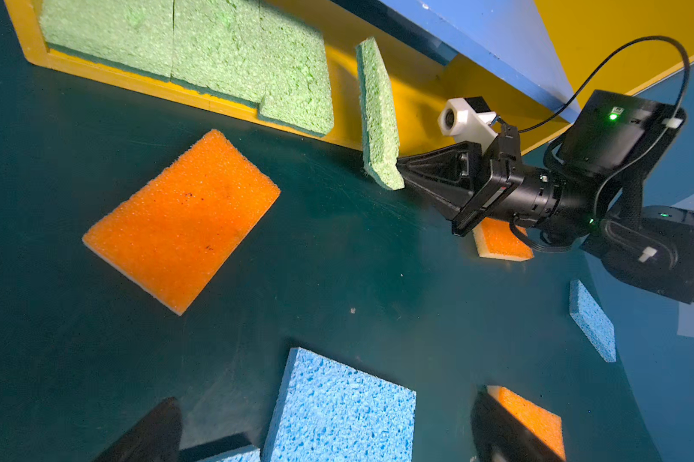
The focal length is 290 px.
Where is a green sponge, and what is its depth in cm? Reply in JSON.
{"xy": [379, 124], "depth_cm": 25.3}
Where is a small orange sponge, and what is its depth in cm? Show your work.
Pixel: (170, 235)
Opposite edges: (130, 278), (236, 149)
Size in pixels = sqrt((236 - 130)**2 + (278 - 149)**2) = 167 px
Physical size ~ 10.9 cm
Distance from the camera = focal length * physical size / size in pixels = 290 * 10.9 / 167 = 18.9 cm
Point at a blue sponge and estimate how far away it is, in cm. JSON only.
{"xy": [345, 415], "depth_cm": 21.3}
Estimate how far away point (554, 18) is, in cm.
35.7
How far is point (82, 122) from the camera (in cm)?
19.3
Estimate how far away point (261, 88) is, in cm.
23.7
